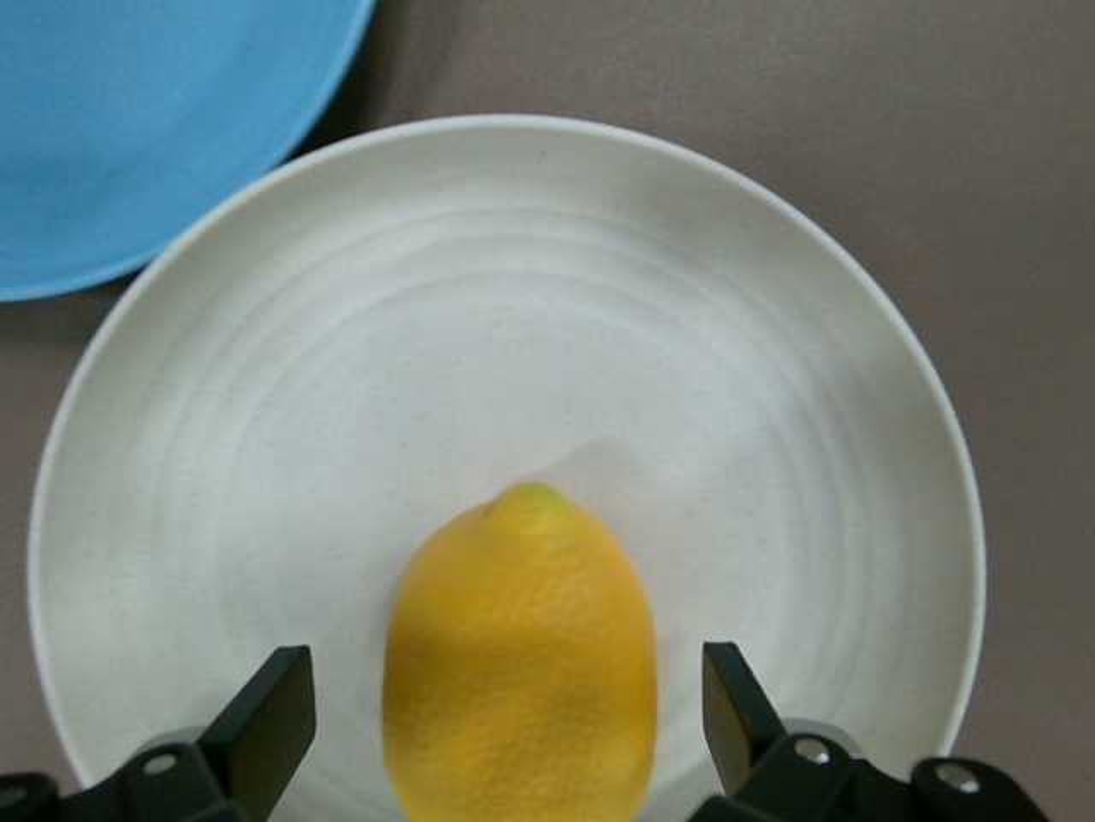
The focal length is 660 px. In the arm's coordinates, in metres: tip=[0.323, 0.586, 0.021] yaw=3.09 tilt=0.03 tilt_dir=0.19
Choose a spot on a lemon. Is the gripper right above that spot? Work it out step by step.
Lemon: pixel (522, 672)
Spot straight below the gripper: (508, 654)
Offset right in the image ≈ 0.005 m
Offset up in the image ≈ 0.008 m, after correcting for the viewing angle (in raw pixels, the point is below the landing spot)
Image right, in the arm's axes = (cos(yaw), sin(yaw)) = (cos(3.09), sin(3.09)) = (-0.999, 0.052)
Image up, in the arm's axes = (-sin(yaw), cos(yaw)) = (-0.052, -0.999)
Move = offset right · image right + offset up · image up = 0.005 · (-0.999, 0.052) + 0.008 · (-0.052, -0.999) = (-0.005, -0.008) m
Target = tip + move = (0.323, 0.586) + (-0.005, -0.008) = (0.318, 0.578) m
Length of the move = √((-0.005)² + (-0.008)²) = 0.009 m
Lined up (within 0.02 m)? 0.009 < 0.02, so yes
